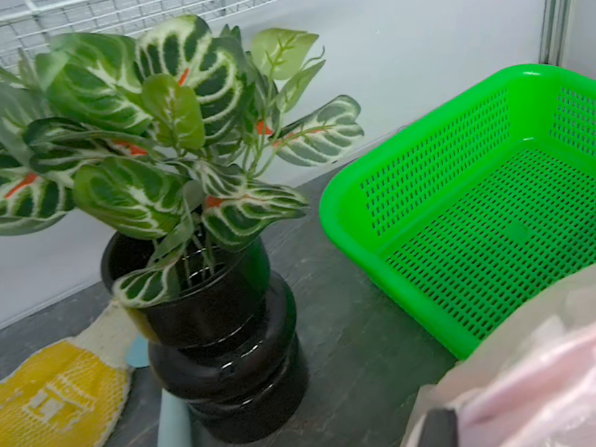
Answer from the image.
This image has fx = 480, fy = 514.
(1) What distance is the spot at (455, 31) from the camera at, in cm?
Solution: The depth is 65.6 cm.
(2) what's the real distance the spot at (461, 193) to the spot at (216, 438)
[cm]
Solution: 34.0 cm
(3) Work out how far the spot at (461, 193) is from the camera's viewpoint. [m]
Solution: That's 0.565 m.
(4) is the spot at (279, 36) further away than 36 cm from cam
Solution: no
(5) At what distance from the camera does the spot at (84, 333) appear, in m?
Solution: The camera is 0.551 m from the spot at (84, 333).
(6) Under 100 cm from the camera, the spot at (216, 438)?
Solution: yes
